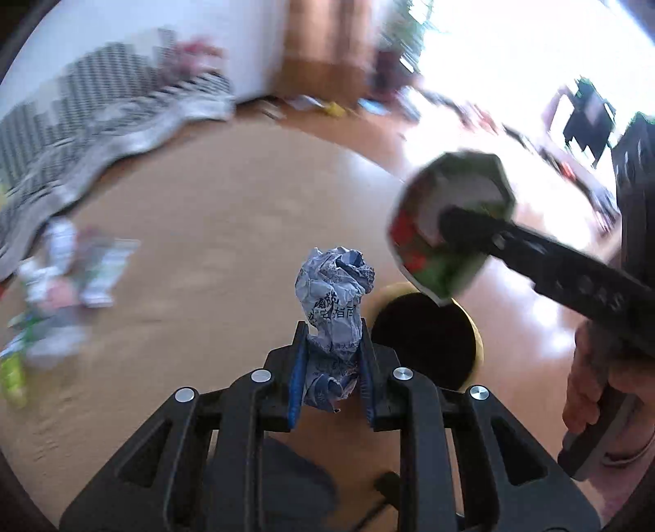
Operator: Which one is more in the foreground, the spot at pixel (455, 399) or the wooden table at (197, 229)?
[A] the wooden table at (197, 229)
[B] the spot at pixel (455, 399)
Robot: B
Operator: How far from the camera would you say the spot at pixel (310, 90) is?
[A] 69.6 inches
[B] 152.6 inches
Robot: A
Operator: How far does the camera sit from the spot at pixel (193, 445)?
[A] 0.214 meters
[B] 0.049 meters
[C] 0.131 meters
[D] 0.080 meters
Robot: B
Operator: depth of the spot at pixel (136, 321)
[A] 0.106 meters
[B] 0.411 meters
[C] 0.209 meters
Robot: C
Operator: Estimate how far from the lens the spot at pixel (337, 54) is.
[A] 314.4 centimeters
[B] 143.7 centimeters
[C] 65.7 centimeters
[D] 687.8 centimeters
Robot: B
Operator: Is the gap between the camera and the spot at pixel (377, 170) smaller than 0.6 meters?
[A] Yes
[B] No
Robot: A
